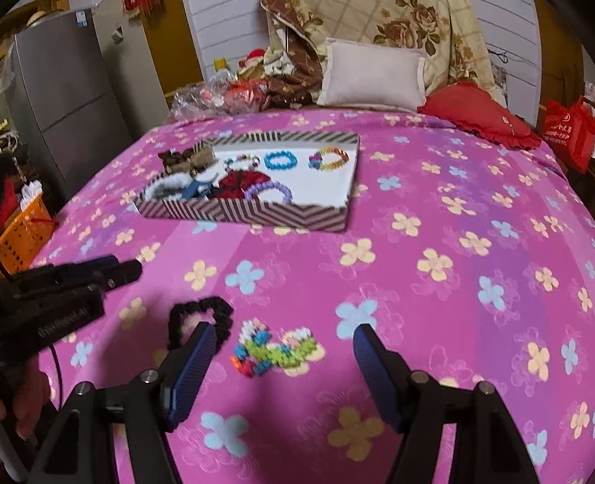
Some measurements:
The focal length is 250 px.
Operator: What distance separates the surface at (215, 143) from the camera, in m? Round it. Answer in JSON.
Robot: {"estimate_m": 0.48}
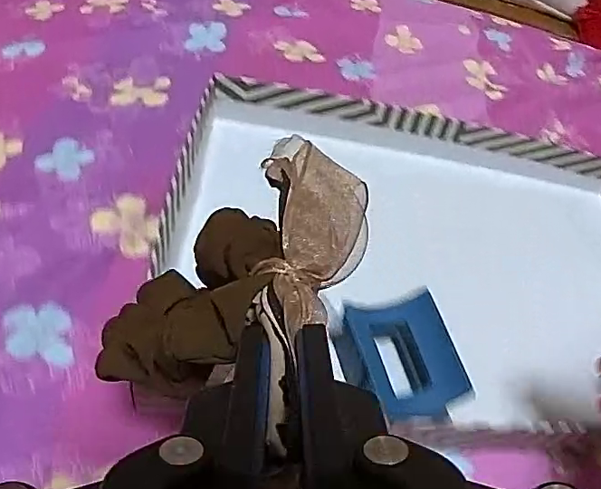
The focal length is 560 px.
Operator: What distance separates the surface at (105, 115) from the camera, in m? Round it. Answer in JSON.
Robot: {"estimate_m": 0.37}
